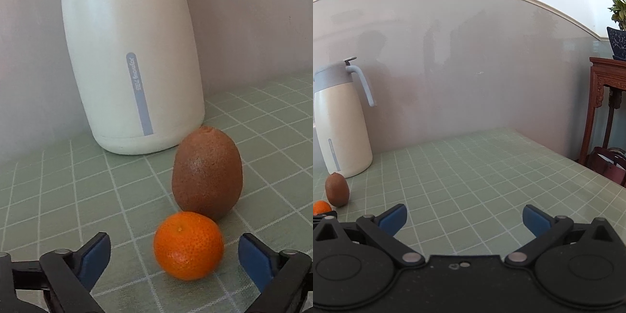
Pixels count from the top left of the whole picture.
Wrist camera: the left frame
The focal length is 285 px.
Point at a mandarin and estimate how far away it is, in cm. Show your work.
Position in the image: (188, 245)
Edges: (156, 230), (220, 262)
Apparent span = sqrt((220 - 156)**2 + (262 - 230)**2) = 72 px
True span ~ 3.8 cm
Depth = focal length * true span / apparent span = 285 * 3.8 / 72 = 15.0 cm
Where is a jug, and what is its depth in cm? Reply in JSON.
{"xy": [129, 59], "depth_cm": 22.4}
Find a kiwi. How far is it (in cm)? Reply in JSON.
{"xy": [207, 171], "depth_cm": 16.4}
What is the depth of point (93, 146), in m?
0.32
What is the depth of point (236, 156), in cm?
17.3
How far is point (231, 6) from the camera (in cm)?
34.7
